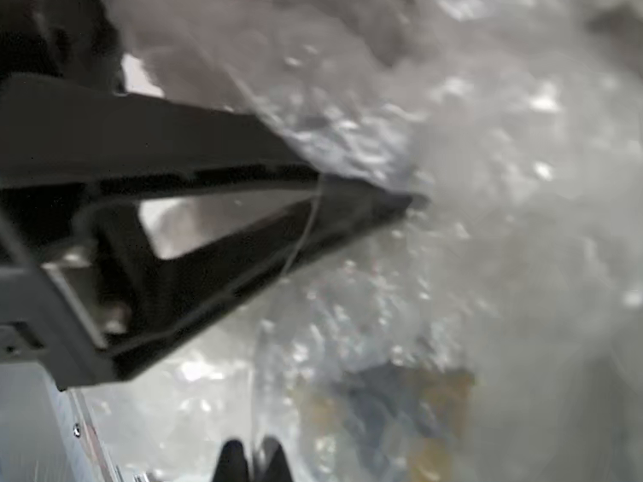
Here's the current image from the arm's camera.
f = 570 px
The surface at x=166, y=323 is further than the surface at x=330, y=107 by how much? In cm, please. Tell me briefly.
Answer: Depth-wise, the surface at x=166, y=323 exceeds the surface at x=330, y=107 by 3.1 cm.
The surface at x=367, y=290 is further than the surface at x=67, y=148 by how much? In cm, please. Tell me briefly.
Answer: Depth-wise, the surface at x=367, y=290 exceeds the surface at x=67, y=148 by 2.9 cm.
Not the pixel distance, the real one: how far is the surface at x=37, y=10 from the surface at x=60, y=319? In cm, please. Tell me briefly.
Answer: From the surface at x=37, y=10 to the surface at x=60, y=319 it is 5.7 cm.
